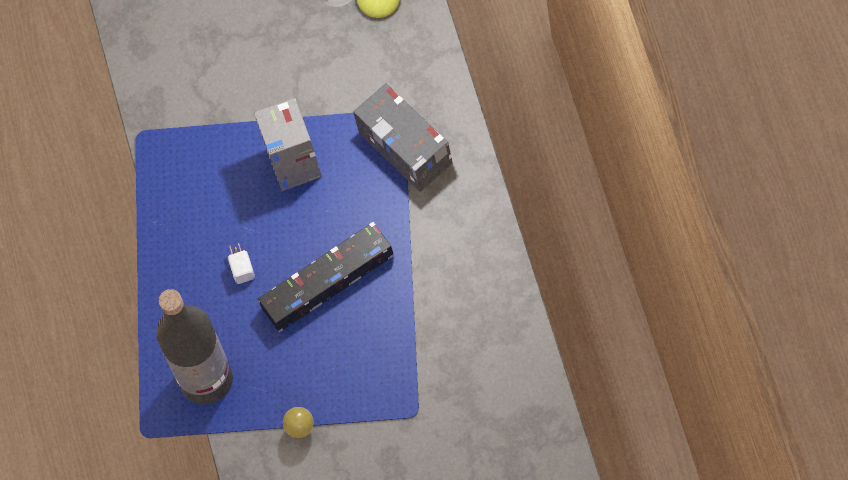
Operator: What's the camera's distance to point (416, 113)?
Robot: 4.70 meters
Operator: The box near (288, 144) is less than 3 meters from camera, true?
Robot: no
Operator: Given point (202, 444) and the ball near (298, 422), return the one closer to the camera.
Robot: the ball near (298, 422)
Operator: Please tell me the depth of the plug near (241, 266) as seen from the camera.
Robot: 4.68 meters
Operator: Work out how far the bottle near (193, 350) is from the camera's viewpoint.
Robot: 4.46 meters
Operator: Let me know the depth of point (355, 113).
Robot: 4.71 meters
Operator: What depth would a depth sensor at the camera report for point (379, 133)?
Robot: 4.69 meters
